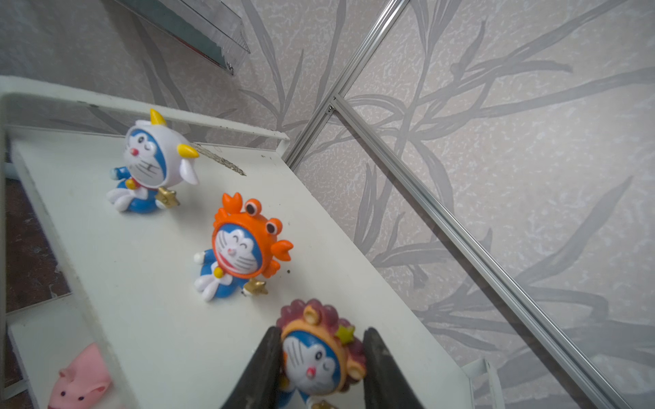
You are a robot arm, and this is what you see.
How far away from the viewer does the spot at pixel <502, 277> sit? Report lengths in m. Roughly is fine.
0.37

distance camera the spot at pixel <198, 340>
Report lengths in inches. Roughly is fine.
4

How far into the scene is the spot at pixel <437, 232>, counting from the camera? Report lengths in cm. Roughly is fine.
47

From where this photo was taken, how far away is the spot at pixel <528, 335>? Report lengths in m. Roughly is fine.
0.36

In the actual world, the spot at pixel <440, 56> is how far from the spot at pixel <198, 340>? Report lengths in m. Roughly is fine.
0.64

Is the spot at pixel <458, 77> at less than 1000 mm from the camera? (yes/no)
yes

